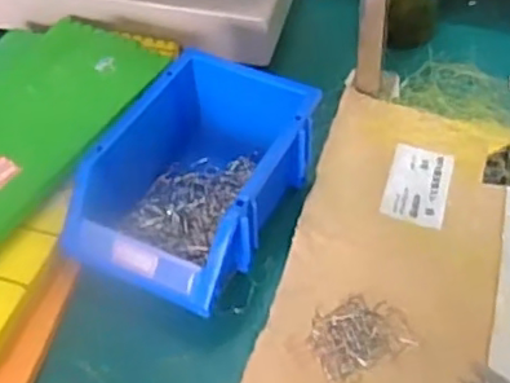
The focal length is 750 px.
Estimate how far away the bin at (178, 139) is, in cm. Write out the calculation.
Edges: (240, 64), (142, 289)
Real span ≈ 18.1 cm
Apparent span = √((240 − 142)² + (289 − 64)²) = 245 px
Distance from the camera = focal length × real span ÷ apparent span = 750 × 18.1 ÷ 245 = 55.4 cm
